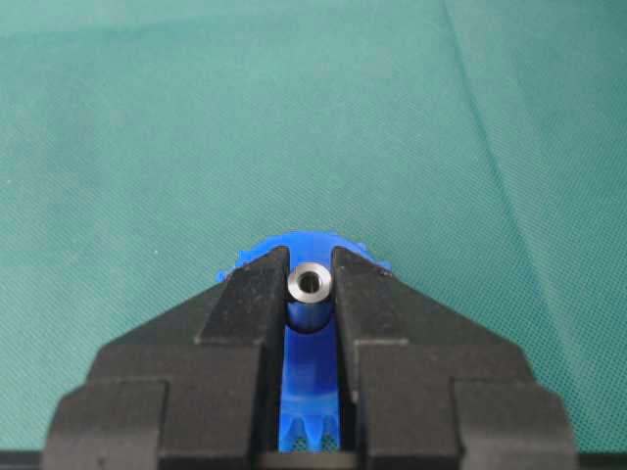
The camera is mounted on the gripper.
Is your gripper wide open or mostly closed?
Mostly closed
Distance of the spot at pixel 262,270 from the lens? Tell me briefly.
The depth is 0.131 m.
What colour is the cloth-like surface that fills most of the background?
Green
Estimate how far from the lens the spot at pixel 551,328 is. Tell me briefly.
The depth is 0.215 m.
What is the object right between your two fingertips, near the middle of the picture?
A shiny, round-ended metal shaft
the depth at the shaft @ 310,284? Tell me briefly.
The shaft @ 310,284 sits about 0.144 m away.
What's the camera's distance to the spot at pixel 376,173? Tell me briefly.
0.244 m from the camera.
